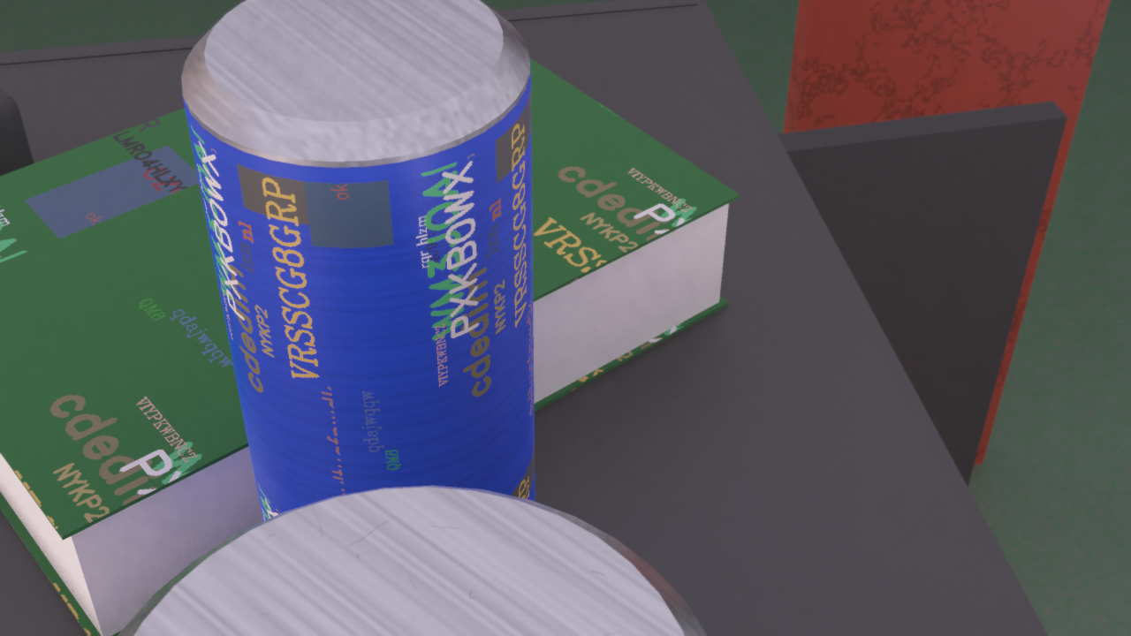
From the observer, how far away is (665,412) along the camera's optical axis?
0.353 meters

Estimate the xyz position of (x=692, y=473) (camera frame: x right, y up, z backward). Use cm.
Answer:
(2.9, -3.6, -33.8)

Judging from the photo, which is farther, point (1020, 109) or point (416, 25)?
point (1020, 109)

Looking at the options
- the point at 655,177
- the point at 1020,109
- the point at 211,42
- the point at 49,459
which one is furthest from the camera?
the point at 1020,109

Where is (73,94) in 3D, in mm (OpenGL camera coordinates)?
(-155, 71, -461)

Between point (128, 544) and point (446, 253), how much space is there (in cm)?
11.2

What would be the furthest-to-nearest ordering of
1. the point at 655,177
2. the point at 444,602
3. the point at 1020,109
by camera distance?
1. the point at 1020,109
2. the point at 655,177
3. the point at 444,602

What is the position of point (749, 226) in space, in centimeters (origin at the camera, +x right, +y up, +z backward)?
(5.2, 2.6, -41.0)

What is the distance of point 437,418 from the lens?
24.0 cm

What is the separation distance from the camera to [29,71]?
0.472m

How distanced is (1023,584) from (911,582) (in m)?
1.890

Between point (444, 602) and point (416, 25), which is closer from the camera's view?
point (444, 602)

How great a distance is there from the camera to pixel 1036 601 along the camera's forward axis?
2.059 meters

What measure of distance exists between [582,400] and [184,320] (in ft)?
0.316

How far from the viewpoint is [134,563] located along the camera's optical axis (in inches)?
11.56

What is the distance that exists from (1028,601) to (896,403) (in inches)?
2.49

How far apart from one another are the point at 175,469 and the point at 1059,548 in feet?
6.674

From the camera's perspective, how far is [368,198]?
0.684ft

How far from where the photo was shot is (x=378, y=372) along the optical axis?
0.230 metres

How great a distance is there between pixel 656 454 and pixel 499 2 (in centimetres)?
313.9

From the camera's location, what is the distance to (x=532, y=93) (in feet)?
1.301

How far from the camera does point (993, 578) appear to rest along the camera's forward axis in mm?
315
